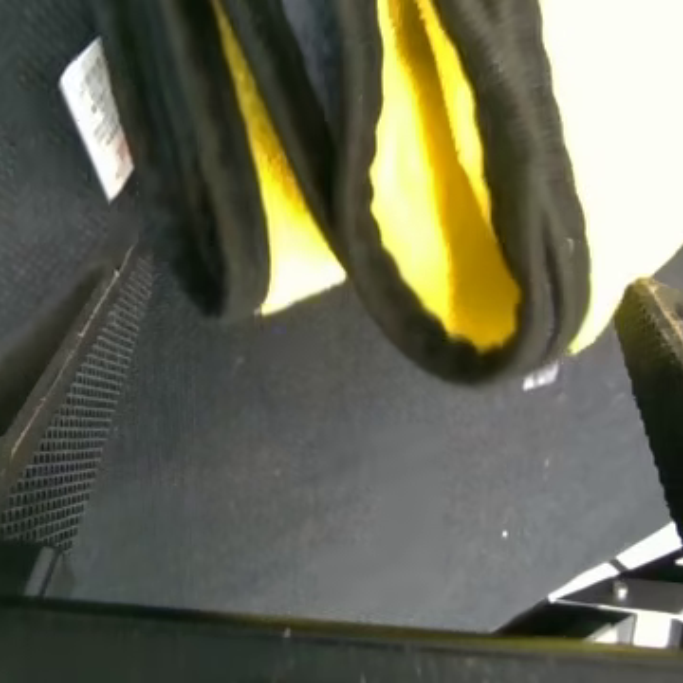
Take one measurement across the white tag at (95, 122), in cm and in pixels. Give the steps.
True size ≈ 2.6 cm
Endpoints: (78, 55), (114, 197)
Apparent size = sqrt((114 - 78)^2 + (197 - 55)^2) = 146 px
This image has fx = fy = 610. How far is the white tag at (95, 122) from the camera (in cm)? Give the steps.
Distance = focal length * true size / apparent size = 610 * 2.6 / 146 = 10.9 cm
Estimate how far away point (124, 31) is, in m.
0.10
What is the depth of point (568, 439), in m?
0.26
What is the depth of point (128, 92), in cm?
10.8
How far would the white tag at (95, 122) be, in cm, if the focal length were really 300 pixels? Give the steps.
Distance = focal length * true size / apparent size = 300 * 2.6 / 146 = 5.3 cm
